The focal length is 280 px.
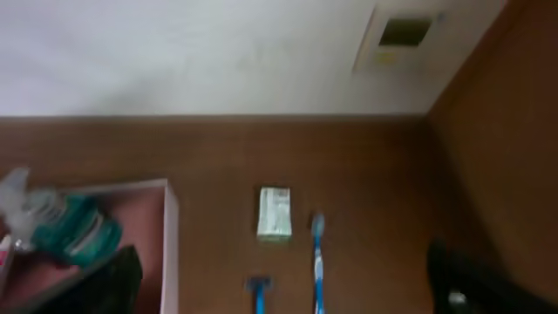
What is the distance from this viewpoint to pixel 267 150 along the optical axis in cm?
59.3

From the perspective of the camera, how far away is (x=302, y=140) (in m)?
0.615

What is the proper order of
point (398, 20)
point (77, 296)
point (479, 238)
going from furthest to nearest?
point (479, 238)
point (398, 20)
point (77, 296)

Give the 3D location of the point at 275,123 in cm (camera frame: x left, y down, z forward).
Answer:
(0.1, -7.3, 63.9)

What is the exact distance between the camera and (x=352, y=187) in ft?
1.832

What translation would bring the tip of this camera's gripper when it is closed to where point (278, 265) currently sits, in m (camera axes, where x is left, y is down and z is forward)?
(-0.004, 0.144, 0.365)

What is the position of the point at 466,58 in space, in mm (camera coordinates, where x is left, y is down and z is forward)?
(-377, -195, 557)

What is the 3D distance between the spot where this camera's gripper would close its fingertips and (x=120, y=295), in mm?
48

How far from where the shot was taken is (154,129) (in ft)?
1.974

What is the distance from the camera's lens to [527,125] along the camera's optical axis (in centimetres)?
45.6

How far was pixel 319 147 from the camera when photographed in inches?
23.92

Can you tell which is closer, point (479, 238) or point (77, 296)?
point (77, 296)

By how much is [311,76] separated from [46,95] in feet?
1.740

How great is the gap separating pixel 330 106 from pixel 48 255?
566mm

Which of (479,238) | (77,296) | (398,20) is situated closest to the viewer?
(77,296)

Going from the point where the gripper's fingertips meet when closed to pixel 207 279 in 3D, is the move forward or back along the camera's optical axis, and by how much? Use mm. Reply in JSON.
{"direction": "forward", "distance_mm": 345}

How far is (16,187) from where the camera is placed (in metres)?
0.326

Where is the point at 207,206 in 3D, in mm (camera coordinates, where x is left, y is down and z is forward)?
(124, 91, 511)

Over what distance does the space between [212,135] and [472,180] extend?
541 millimetres

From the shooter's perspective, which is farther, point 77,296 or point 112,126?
point 112,126

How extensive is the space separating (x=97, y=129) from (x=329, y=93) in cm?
49.7

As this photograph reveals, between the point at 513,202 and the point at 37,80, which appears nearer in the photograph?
the point at 513,202

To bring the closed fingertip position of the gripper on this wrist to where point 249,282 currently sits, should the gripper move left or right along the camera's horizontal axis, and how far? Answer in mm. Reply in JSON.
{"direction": "left", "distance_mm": 42}

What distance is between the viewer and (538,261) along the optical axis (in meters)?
0.450

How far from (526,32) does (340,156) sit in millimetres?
365

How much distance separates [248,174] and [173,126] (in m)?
0.205

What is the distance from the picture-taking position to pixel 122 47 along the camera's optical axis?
1.591ft
